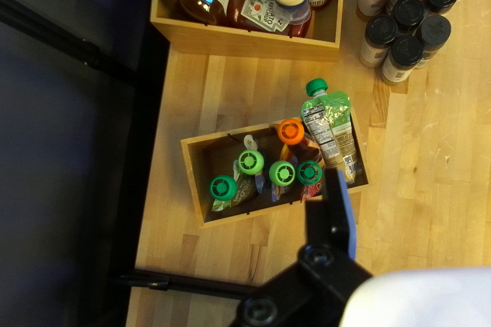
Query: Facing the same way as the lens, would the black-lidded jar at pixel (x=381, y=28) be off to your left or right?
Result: right
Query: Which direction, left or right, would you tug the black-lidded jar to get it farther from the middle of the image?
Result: right
